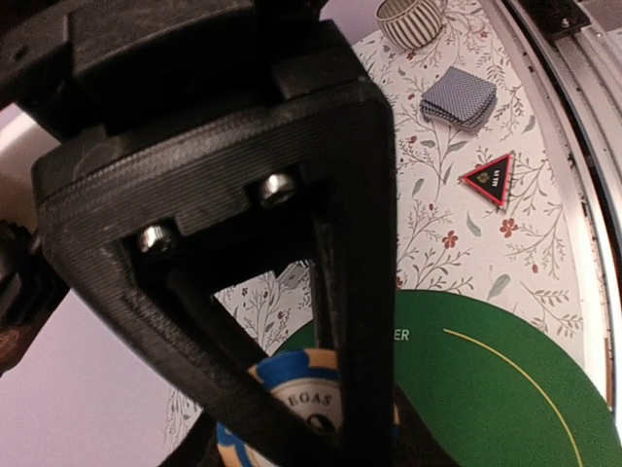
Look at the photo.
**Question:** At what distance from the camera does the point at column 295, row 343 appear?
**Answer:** 41.1 centimeters

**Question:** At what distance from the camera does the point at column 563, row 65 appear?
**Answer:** 27.0 centimeters

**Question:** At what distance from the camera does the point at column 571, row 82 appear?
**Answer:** 25.8 centimeters

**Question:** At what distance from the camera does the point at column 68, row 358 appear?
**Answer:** 48.1 centimeters

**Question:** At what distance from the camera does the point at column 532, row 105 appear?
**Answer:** 29.1 centimeters

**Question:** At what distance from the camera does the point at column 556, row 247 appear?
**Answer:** 23.3 centimeters

